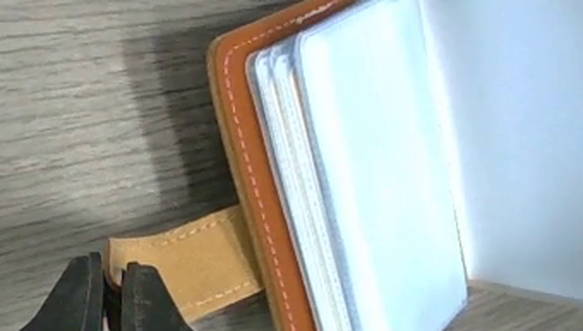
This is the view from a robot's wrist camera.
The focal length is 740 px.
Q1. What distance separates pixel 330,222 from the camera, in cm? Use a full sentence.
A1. The distance from the camera to pixel 330,222 is 18.2 centimeters.

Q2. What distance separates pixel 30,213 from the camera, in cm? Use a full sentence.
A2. The distance from the camera to pixel 30,213 is 16.1 centimeters.

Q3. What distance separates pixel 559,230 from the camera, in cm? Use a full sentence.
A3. The distance from the camera to pixel 559,230 is 20.6 centimeters.

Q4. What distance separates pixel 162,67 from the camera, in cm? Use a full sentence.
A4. The distance from the camera to pixel 162,67 is 17.9 centimeters.

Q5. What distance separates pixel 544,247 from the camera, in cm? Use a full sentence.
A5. The distance from the camera to pixel 544,247 is 21.0 centimeters.

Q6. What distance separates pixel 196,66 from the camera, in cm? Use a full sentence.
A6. The distance from the camera to pixel 196,66 is 18.5 centimeters.

